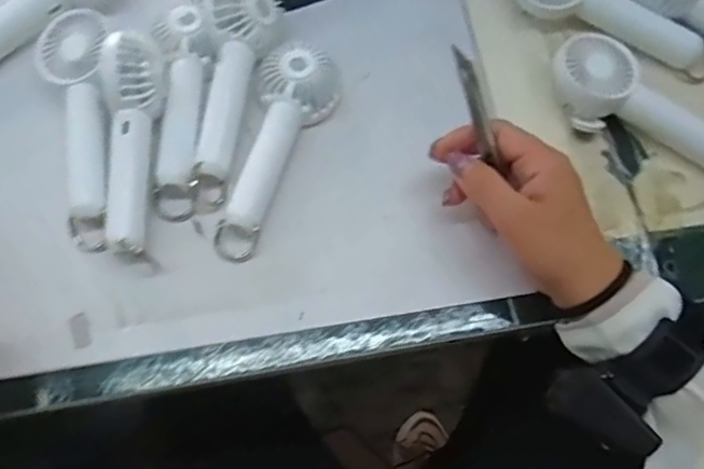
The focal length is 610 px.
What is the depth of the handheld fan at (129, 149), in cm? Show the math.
Edges: (132, 29), (132, 261)
Actual size ≈ 15.4 cm
Size in the image = 261 - 29 = 232 px
Distance = focal length * actual size / size in the image = 610 * 15.4 / 232 = 40.5 cm
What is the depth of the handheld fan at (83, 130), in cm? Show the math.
Edges: (80, 9), (80, 249)
Actual size ≈ 16.6 cm
Size in the image = 249 - 9 = 240 px
Distance = focal length * actual size / size in the image = 610 * 16.6 / 240 = 42.2 cm
